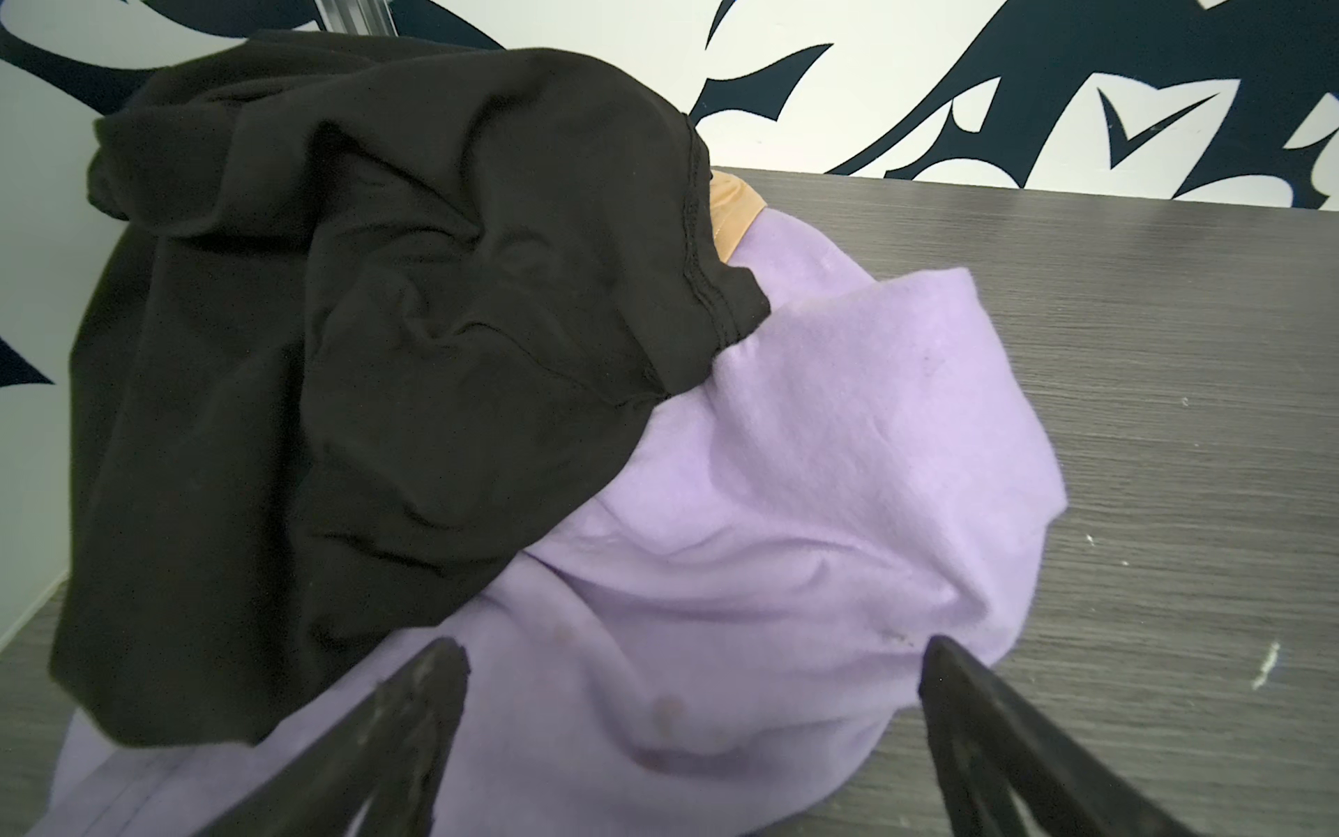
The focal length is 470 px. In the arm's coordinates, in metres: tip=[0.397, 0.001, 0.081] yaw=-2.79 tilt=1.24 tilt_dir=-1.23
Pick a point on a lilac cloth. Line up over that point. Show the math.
Lilac cloth: pixel (694, 643)
Going straight down, the gripper lands at: (677, 745)
Gap right in the picture ≈ 0.006 m
Gap up in the picture ≈ 0.025 m
Picture right, in the arm's axes = (cos(yaw), sin(yaw)) = (cos(-2.79), sin(-2.79)) = (-0.939, -0.344)
Picture up, in the arm's axes = (-sin(yaw), cos(yaw)) = (0.344, -0.939)
Move = gap right × picture right + gap up × picture up = 0.006 × (-0.939, -0.344) + 0.025 × (0.344, -0.939) = (0.003, -0.026) m
Target = tip + move = (0.397, 0.001) + (0.003, -0.026) = (0.400, -0.025) m
Distance to move = √(0.003² + (-0.026)²) = 0.026 m
Already lined up (within 0.02 m)? 0.026 ≥ 0.02, so no
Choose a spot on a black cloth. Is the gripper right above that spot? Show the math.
Black cloth: pixel (411, 294)
Going straight down, the gripper lands at: (677, 745)
Gap right in the picture ≈ -0.100 m
Gap up in the picture ≈ 0.122 m
Picture right, in the arm's axes = (cos(yaw), sin(yaw)) = (cos(-2.79), sin(-2.79)) = (-0.939, -0.344)
Picture up, in the arm's axes = (-sin(yaw), cos(yaw)) = (0.344, -0.939)
Move = gap right × picture right + gap up × picture up = -0.100 × (-0.939, -0.344) + 0.122 × (0.344, -0.939) = (0.136, -0.080) m
Target = tip + move = (0.397, 0.001) + (0.136, -0.080) = (0.533, -0.079) m
Distance to move = √(0.136² + (-0.080)²) = 0.158 m
Lined up (within 0.02 m)? 0.158 ≥ 0.02, so no
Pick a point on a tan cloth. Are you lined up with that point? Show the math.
Tan cloth: pixel (736, 204)
Going straight down, the gripper lands at: (677, 745)
Gap right in the picture ≈ 0.032 m
Gap up in the picture ≈ 0.216 m
Picture right, in the arm's axes = (cos(yaw), sin(yaw)) = (cos(-2.79), sin(-2.79)) = (-0.939, -0.344)
Picture up, in the arm's axes = (-sin(yaw), cos(yaw)) = (0.344, -0.939)
Move = gap right × picture right + gap up × picture up = 0.032 × (-0.939, -0.344) + 0.216 × (0.344, -0.939) = (0.044, -0.214) m
Target = tip + move = (0.397, 0.001) + (0.044, -0.214) = (0.441, -0.213) m
Distance to move = √(0.044² + (-0.214)²) = 0.218 m
Lined up (within 0.02 m)? 0.218 ≥ 0.02, so no
